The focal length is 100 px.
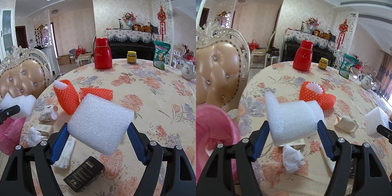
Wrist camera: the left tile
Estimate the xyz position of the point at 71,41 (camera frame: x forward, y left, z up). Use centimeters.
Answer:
(347.3, 115.6, 244.2)

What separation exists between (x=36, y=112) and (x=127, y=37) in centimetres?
252.8

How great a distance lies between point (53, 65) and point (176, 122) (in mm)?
3573

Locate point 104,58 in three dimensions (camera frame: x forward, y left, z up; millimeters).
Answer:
(639, -43, 284)

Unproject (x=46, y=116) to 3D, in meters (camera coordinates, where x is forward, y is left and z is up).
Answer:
(0.295, 0.181, -0.063)

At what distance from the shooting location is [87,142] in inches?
3.72

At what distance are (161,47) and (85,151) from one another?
885 mm

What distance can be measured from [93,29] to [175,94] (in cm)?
398.5

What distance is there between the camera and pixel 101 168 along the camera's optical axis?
15.0cm

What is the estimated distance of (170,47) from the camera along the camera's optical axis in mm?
514

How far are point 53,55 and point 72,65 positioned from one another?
949 millimetres

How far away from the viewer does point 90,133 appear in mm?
99

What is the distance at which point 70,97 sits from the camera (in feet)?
0.97

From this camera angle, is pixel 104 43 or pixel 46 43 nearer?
pixel 104 43

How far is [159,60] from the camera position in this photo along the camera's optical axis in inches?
24.97

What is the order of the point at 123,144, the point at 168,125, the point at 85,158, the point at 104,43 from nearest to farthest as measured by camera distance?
the point at 85,158
the point at 123,144
the point at 168,125
the point at 104,43

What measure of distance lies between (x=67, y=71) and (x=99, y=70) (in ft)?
9.28

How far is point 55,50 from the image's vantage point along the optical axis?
3.56 m

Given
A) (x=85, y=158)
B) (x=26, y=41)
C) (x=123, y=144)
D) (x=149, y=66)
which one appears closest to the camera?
(x=85, y=158)

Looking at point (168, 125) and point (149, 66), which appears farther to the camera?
point (149, 66)

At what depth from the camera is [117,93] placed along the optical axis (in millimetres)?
428

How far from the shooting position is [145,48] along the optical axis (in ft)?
6.63

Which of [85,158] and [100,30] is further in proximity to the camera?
[100,30]
